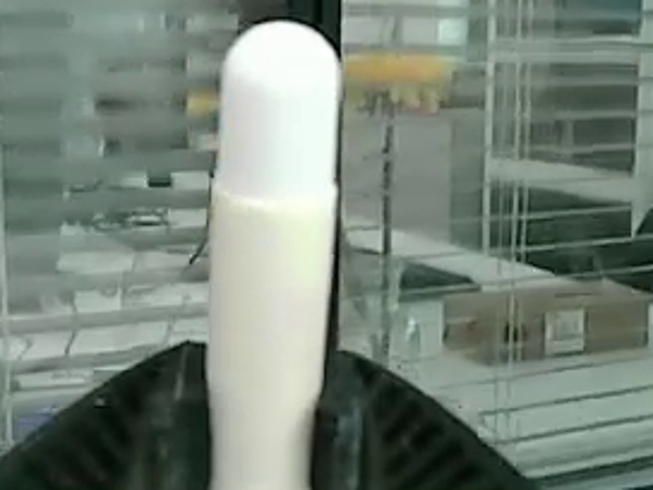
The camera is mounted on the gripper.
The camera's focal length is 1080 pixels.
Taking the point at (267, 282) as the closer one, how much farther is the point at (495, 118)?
0.640 m

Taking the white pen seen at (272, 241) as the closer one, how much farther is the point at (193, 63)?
0.558 m

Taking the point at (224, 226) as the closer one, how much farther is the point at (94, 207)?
0.554 m

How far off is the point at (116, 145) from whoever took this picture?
0.672 m

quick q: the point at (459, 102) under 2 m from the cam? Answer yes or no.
yes

